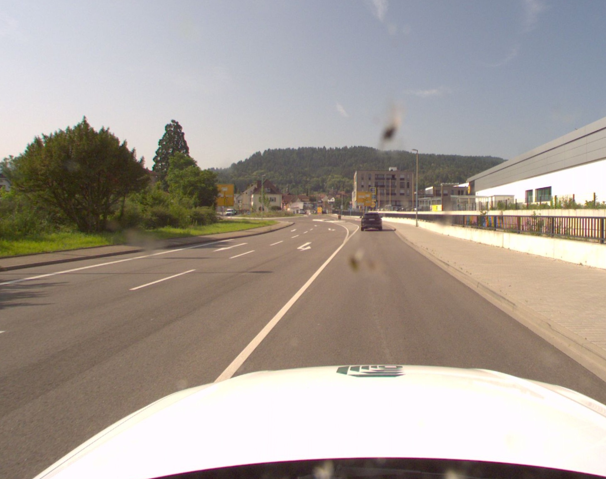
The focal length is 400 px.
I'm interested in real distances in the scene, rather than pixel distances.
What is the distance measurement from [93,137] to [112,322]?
58.3 feet

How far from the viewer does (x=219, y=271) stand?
11837 mm

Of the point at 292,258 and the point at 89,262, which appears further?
the point at 89,262

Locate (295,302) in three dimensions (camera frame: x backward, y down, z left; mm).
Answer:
(-7254, 1075, 62)

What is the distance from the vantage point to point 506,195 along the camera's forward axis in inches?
1810

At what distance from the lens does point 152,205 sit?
117 feet

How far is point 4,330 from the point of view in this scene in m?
6.42

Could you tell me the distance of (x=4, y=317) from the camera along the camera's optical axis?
7362 millimetres

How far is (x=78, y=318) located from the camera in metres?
6.93

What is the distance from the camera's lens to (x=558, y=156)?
34729mm

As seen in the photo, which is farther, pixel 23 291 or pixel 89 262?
pixel 89 262

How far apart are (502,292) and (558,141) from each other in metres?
35.6

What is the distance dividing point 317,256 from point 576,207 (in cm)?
2230

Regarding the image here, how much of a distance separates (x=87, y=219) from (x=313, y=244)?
38.3ft

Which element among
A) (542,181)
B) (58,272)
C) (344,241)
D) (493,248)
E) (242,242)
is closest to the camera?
(58,272)

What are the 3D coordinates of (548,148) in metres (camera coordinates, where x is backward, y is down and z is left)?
(-36.86, -8.94, -24.72)

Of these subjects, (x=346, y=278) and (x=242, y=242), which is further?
(x=242, y=242)

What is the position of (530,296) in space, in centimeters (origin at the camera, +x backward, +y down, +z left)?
(-639, 95, -386)

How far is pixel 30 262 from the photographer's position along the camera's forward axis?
1471cm

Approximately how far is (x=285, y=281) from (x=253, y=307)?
8.80 ft

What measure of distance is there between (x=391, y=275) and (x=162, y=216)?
2459 cm

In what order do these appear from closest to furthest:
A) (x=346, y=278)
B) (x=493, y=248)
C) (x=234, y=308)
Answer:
(x=234, y=308) < (x=346, y=278) < (x=493, y=248)

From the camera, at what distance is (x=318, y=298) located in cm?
750
